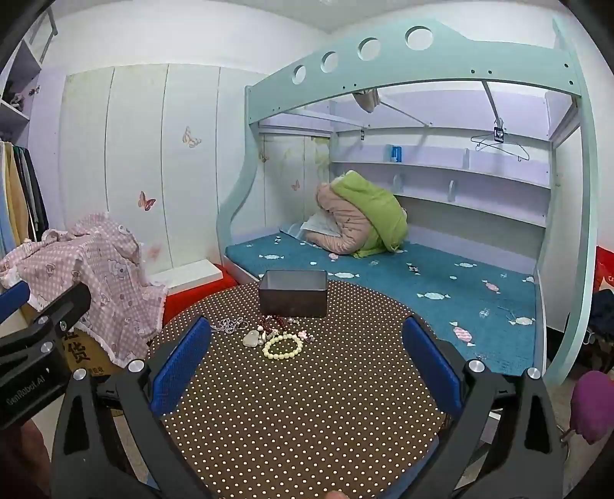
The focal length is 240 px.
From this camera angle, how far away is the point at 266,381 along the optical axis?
1.074ft

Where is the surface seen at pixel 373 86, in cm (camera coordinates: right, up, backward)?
(27.2, 65.9, -76.7)

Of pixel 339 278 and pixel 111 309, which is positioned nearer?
pixel 111 309

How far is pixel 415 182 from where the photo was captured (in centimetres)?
161.6

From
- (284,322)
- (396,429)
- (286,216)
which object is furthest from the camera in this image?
(286,216)

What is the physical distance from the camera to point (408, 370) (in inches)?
13.06

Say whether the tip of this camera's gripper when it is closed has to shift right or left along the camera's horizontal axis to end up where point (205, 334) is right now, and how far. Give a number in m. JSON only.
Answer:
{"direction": "left", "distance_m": 0.051}

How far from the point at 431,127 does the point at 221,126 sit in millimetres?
1526

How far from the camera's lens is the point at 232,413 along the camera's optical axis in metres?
0.264

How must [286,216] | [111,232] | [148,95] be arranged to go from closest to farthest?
[111,232] < [148,95] < [286,216]

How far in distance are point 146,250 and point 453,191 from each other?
6.963ft

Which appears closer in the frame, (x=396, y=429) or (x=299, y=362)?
(x=396, y=429)

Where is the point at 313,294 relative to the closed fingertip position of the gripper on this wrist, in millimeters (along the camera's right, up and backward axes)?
(13, -53, -344)

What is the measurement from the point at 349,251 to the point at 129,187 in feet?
4.914

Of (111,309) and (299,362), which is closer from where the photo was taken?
(299,362)

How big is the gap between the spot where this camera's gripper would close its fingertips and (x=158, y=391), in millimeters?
89

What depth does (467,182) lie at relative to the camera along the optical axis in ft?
4.270

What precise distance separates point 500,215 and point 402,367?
1386 mm

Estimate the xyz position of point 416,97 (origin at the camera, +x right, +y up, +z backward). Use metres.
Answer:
(0.844, 1.165, -1.397)

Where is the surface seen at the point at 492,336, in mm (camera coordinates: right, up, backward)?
(743, -347, -683)

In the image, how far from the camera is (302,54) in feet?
5.423

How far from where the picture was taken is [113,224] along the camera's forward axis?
3.135 feet

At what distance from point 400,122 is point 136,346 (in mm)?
2191

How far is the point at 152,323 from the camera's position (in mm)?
1061

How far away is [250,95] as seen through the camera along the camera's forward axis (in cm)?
143.6

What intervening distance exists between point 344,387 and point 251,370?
6.02 inches

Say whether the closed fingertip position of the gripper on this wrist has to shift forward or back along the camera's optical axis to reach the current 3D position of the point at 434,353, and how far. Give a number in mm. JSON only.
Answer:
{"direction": "back", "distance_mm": 56}
